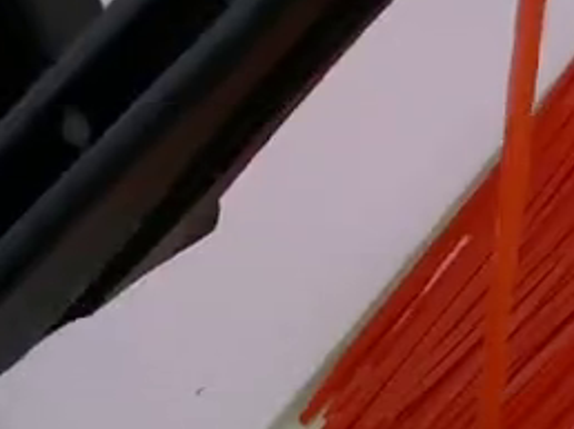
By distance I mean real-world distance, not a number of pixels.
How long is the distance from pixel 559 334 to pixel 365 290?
0.133 meters

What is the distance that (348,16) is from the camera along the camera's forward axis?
0.222 ft

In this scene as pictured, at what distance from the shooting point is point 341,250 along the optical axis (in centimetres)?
54.3

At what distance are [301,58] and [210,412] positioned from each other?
1.615ft

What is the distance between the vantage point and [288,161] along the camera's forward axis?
2.021 feet

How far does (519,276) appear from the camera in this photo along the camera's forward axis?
0.439 metres

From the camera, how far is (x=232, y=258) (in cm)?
59.9

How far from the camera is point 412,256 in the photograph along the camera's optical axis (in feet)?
1.618

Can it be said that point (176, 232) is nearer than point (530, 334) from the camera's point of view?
Yes

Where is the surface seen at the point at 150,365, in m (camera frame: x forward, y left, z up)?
(0.596, 0.088, -0.100)

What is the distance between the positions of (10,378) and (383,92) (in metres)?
0.350

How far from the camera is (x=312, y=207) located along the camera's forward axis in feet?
1.896

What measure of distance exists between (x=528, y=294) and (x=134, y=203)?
389 millimetres

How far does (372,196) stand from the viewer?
1.801 ft

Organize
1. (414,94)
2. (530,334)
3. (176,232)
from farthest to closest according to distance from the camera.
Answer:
(414,94), (530,334), (176,232)

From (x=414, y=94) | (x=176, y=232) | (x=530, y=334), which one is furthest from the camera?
(x=414, y=94)

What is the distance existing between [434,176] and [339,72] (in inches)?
5.67

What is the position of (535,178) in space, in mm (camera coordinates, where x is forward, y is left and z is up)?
(467, -136, 19)

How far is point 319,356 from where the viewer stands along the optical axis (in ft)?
1.670

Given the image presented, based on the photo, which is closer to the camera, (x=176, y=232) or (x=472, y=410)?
(x=176, y=232)

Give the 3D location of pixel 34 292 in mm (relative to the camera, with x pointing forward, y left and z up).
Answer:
(70, 19, -6)

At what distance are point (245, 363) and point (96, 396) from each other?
0.414 feet
